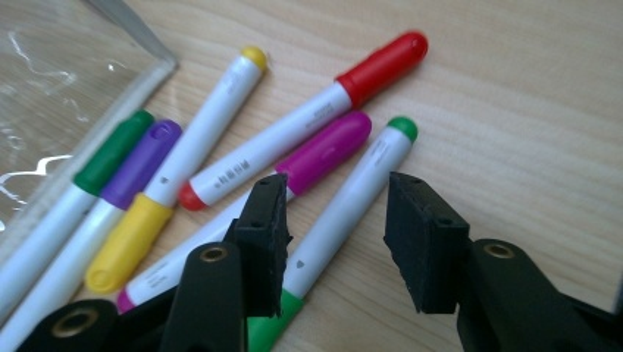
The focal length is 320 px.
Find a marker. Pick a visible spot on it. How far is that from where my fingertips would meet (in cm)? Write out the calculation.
Where the fingertips would meet: at (336, 194), depth: about 11.2 cm
Marker: at (397, 57), depth: about 14.7 cm
Ahead = object depth - fingertip depth = 14.7 - 11.2 = 3.5 cm
Right of the fingertips: about 3.1 cm
Down from the fingertips: about -6.1 cm
Total distance = sqrt(ahead^2 + right^2 + down^2) = sqrt(3.5^2 + 3.1^2 + (-6.1)^2) = 7.7 cm
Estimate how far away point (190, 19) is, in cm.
18.8
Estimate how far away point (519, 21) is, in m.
0.158
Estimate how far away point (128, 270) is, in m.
0.142
